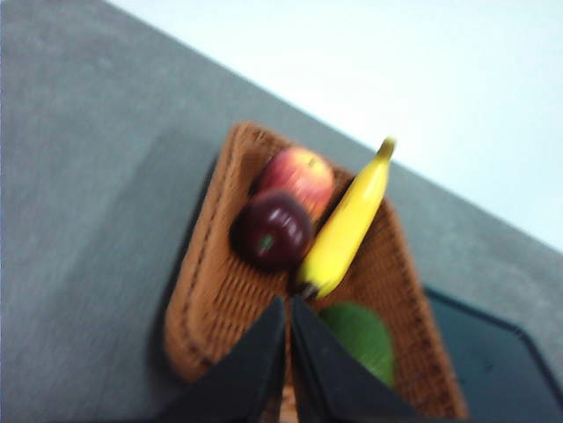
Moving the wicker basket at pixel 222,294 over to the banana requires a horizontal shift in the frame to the right.
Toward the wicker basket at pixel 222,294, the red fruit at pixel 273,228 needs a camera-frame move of 4 centimeters left, 5 centimeters down and 1 centimeter back.
